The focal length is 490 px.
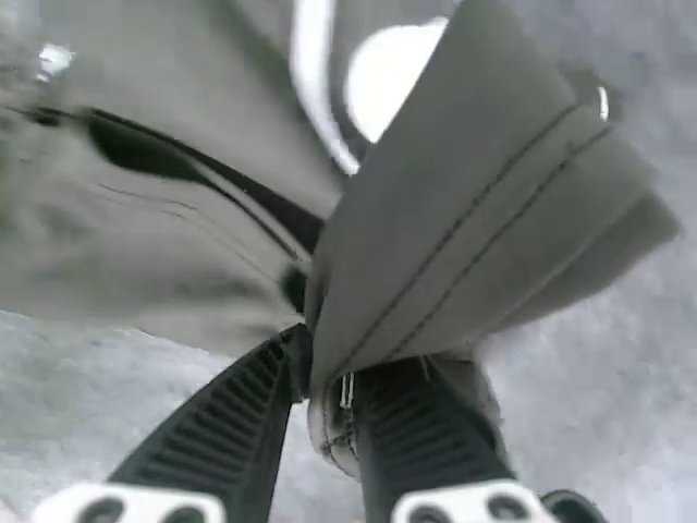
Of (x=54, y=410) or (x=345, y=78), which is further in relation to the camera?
(x=54, y=410)

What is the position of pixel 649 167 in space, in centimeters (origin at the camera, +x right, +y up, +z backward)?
(9.9, 3.2, -16.8)

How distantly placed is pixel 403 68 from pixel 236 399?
0.367 ft

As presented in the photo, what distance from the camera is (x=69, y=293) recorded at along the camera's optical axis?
185mm

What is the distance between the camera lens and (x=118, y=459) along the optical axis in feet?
0.797

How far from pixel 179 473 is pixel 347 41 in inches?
5.00

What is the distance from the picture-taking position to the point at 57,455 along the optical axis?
242 millimetres

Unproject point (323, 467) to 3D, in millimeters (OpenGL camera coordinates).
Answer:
(-17, -102, -243)

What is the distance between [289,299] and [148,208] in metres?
0.059

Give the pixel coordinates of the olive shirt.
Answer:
(490,240)

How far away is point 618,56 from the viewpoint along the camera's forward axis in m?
0.154

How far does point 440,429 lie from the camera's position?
0.093 meters

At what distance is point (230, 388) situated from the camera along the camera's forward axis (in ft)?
0.335

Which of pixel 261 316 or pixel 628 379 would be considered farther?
pixel 628 379

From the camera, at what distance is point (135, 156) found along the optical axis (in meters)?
0.167

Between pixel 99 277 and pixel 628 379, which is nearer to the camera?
pixel 99 277

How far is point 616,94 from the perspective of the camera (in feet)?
0.523

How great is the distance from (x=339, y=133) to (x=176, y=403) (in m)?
0.148
